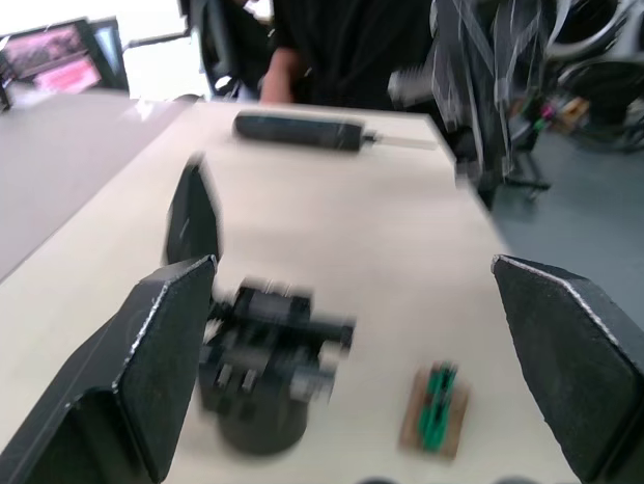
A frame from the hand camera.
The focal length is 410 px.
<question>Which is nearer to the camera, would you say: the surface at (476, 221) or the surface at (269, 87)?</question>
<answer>The surface at (476, 221)</answer>
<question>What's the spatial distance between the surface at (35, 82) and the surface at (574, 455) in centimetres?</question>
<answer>101.3 cm</answer>
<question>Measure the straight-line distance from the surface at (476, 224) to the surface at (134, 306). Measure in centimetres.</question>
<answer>38.0 cm</answer>
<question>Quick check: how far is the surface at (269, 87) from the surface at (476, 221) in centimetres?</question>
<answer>67.0 cm</answer>
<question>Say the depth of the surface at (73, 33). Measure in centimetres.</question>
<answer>90.2 cm</answer>
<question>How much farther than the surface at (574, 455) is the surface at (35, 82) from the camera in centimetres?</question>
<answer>73.1 cm</answer>
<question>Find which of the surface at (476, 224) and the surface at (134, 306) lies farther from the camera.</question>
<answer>The surface at (476, 224)</answer>
